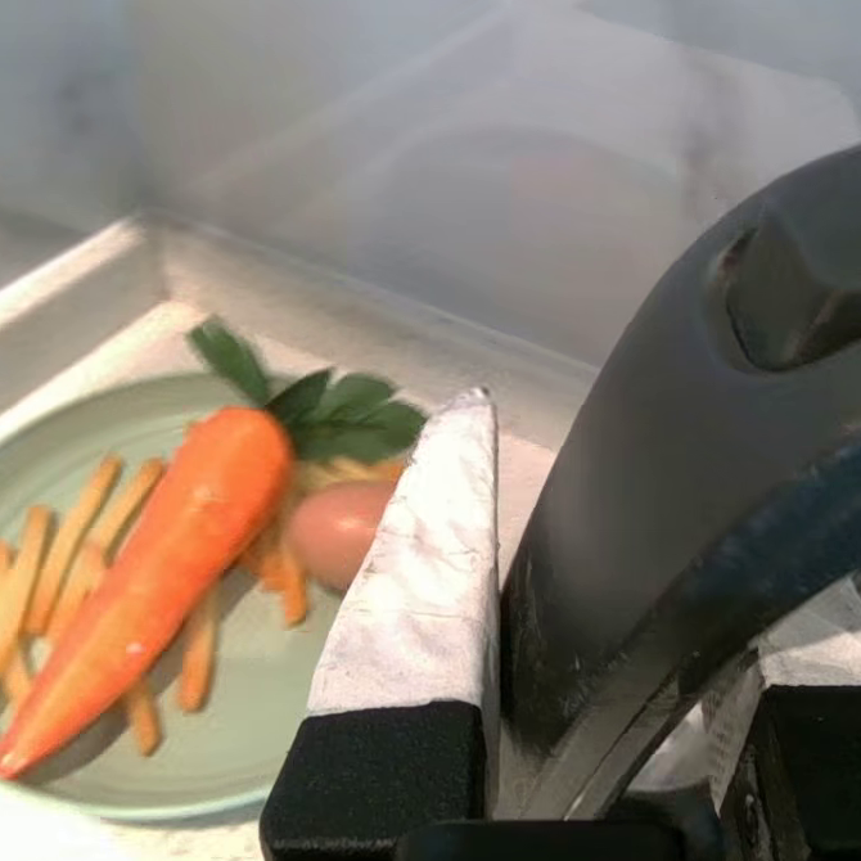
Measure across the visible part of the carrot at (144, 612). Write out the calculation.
Actual size ≈ 13.6 cm
Endpoints: (61, 745), (270, 411)
Size in pixels = √((270 - 61)² + (745 - 411)²) = 394 px
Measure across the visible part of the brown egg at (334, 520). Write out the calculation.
Actual size ≈ 3.9 cm
Endpoints: (309, 575), (353, 482)
Size in pixels = √((353 - 309)² + (575 - 482)²) = 103 px
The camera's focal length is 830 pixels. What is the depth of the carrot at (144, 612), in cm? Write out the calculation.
Distance from the camera = focal length × actual size / size in pixels = 830 × 13.6 / 394 = 28.6 cm
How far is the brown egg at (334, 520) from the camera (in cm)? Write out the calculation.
Distance from the camera = focal length × actual size / size in pixels = 830 × 3.9 / 103 = 31.4 cm
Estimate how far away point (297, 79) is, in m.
0.349
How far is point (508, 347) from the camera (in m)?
0.385
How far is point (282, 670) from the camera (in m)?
0.306
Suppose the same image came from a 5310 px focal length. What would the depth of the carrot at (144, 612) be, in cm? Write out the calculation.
Distance from the camera = focal length × actual size / size in pixels = 5310 × 13.6 / 394 = 183.3 cm
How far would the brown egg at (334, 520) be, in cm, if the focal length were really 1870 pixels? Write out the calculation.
Distance from the camera = focal length × actual size / size in pixels = 1870 × 3.9 / 103 = 70.8 cm
